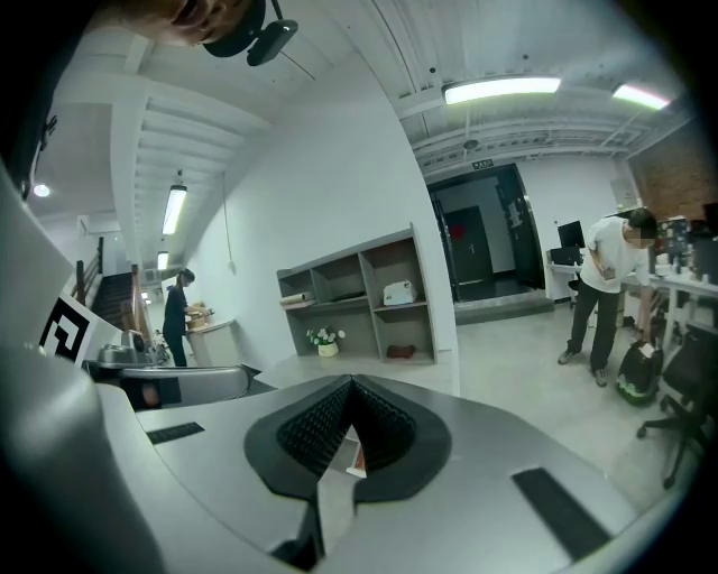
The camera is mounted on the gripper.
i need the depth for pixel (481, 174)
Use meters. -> 2.436 m.
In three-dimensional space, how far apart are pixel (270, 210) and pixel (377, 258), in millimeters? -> 965 mm.
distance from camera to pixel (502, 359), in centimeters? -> 143.0 cm.
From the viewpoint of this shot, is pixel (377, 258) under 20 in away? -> No.
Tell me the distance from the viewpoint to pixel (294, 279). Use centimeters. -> 109.8 cm.
